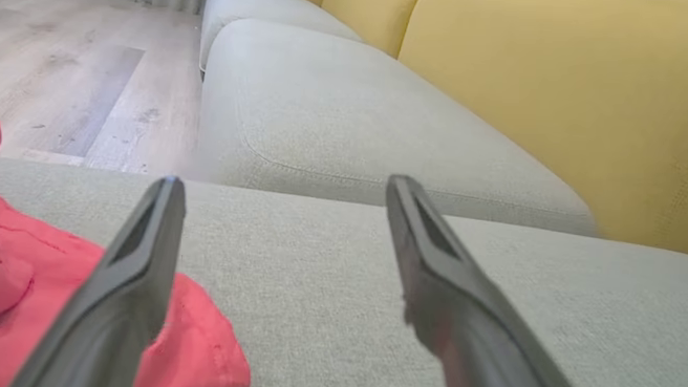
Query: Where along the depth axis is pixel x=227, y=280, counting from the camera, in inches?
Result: 12.2 in
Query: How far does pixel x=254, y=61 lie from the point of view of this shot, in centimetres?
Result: 100.1 cm
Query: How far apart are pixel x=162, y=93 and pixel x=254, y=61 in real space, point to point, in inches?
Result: 33.7 in
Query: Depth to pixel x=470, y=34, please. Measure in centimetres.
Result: 130.4 cm
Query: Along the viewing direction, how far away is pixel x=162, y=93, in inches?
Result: 67.7 in
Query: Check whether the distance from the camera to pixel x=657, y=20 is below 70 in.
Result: yes
